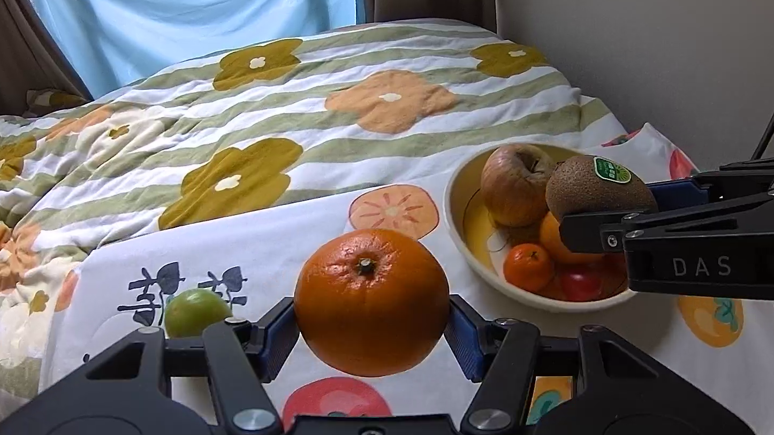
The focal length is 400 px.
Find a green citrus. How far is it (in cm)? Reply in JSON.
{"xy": [198, 307], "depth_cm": 25.8}
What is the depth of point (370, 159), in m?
0.725
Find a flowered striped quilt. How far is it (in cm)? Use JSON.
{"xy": [249, 129], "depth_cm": 83.7}
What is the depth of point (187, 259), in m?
0.348
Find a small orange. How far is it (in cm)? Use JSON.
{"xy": [371, 300], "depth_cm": 12.0}
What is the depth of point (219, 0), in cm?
128.3
